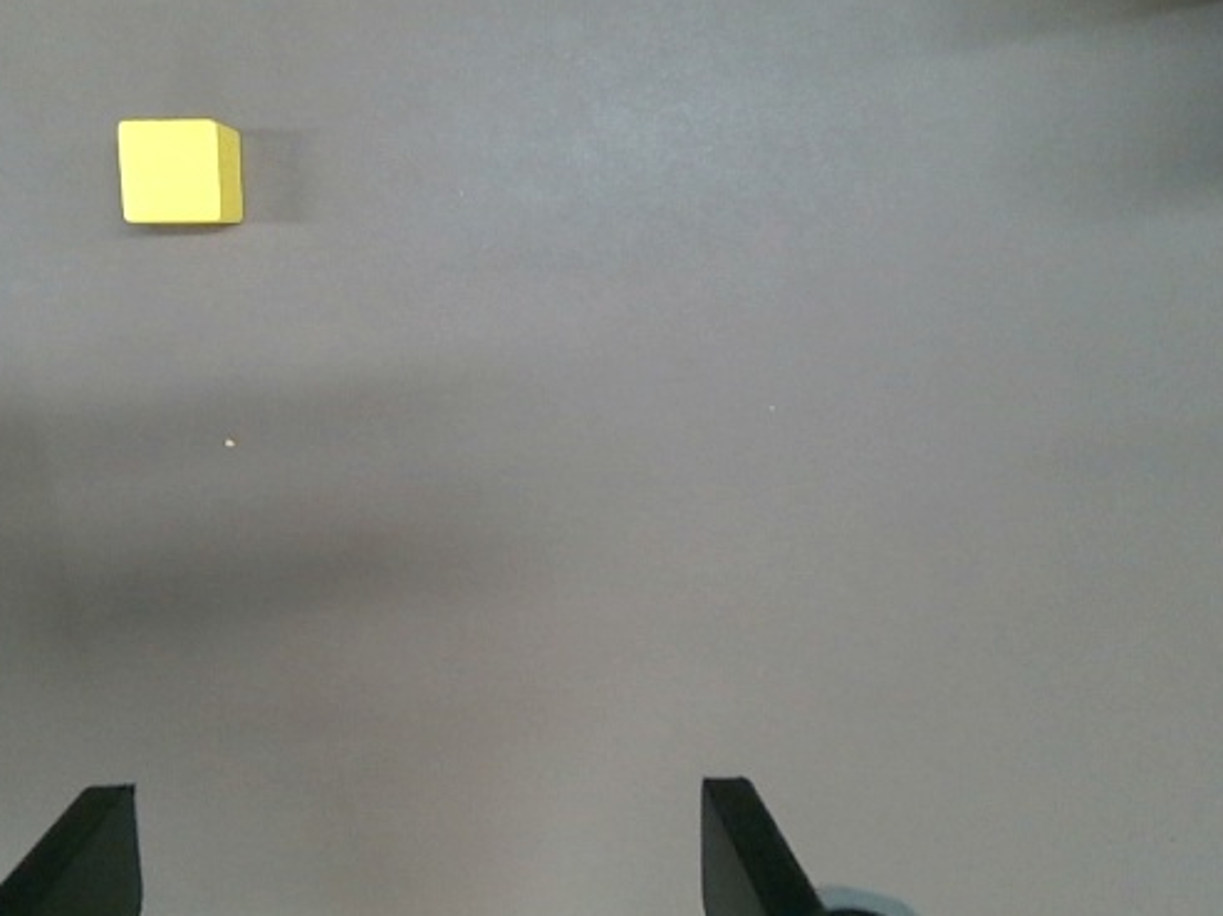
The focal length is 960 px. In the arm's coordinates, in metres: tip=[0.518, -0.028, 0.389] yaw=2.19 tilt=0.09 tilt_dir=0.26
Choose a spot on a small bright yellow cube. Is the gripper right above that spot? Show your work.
Small bright yellow cube: pixel (177, 162)
Going straight down, the gripper lands at: (478, 419)
Gap right in the image ≈ -0.146 m
Gap up in the image ≈ 0.140 m
Image right, in the arm's axes = (cos(yaw), sin(yaw)) = (cos(2.19), sin(2.19)) = (-0.580, 0.814)
Image up, in the arm's axes = (-sin(yaw), cos(yaw)) = (-0.814, -0.580)
Move = gap right × image right + gap up × image up = -0.146 × (-0.580, 0.814) + 0.140 × (-0.814, -0.580) = (-0.029, -0.200) m
Goal = tip + move = (0.518, -0.028) + (-0.029, -0.200) = (0.489, -0.228) m
Length of the move = √((-0.029)² + (-0.200)²) = 0.202 m
Lined up (within 0.02 m)? 0.202 ≥ 0.02, so no
